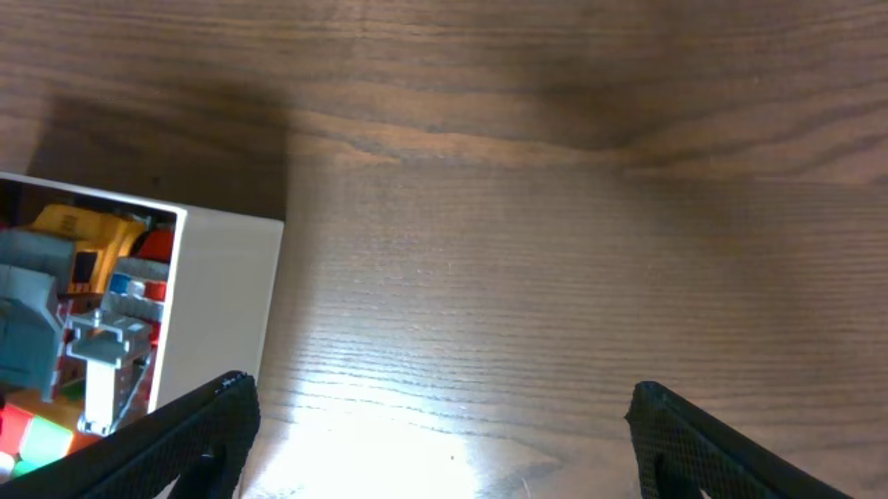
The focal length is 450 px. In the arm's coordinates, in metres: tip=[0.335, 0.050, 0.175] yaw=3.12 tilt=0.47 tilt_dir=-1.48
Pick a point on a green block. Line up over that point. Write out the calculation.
Green block: at (47, 437)
Where the gripper would land: (458, 316)
Error right in the image ≈ -0.219 m
Error up in the image ≈ -0.064 m
Image right, in the arm's axes = (cos(yaw), sin(yaw)) = (cos(3.12), sin(3.12)) = (-1.000, 0.022)
Image up, in the arm's axes = (-sin(yaw), cos(yaw)) = (-0.022, -1.000)
Move = error right × image right + error up × image up = -0.219 × (-1.000, 0.022) + (-0.064) × (-0.022, -1.000) = (0.220, 0.059) m
Goal = tip + move = (0.335, 0.050) + (0.220, 0.059) = (0.555, 0.109) m
Length of the move = √(0.220² + 0.059²) = 0.228 m
Lined up before moving (within 0.02 m)? 0.228 ≥ 0.02, so no
